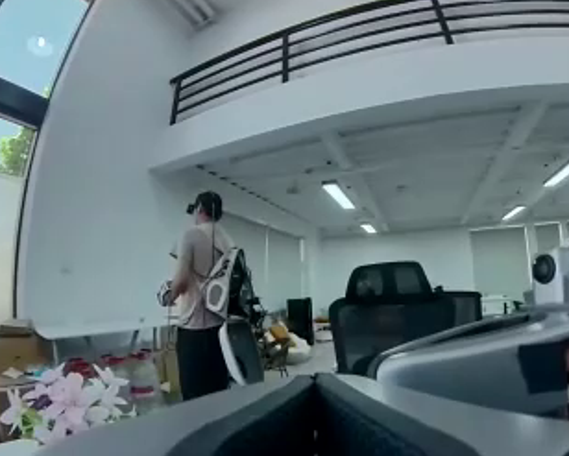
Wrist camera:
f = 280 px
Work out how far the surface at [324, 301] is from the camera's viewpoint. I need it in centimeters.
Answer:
~545.2 cm
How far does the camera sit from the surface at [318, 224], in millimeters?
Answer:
~6079 mm
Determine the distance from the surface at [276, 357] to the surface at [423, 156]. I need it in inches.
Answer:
~132.1 in
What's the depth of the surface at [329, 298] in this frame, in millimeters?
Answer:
~5417 mm
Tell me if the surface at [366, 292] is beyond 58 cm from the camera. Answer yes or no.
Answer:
yes
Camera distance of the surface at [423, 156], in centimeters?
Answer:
~309.9 cm
